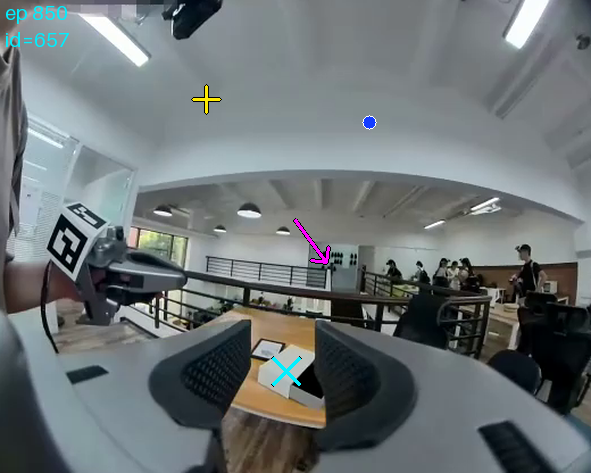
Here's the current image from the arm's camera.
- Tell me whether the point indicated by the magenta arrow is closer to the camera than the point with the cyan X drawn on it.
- nope
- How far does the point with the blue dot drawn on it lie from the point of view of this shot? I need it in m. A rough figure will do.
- around 1.6 metres
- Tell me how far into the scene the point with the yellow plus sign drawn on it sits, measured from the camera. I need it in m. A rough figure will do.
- around 2.0 metres
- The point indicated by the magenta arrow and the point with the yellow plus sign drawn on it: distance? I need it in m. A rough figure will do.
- around 6.2 metres
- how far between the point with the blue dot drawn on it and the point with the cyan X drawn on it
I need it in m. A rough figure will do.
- around 2.2 metres
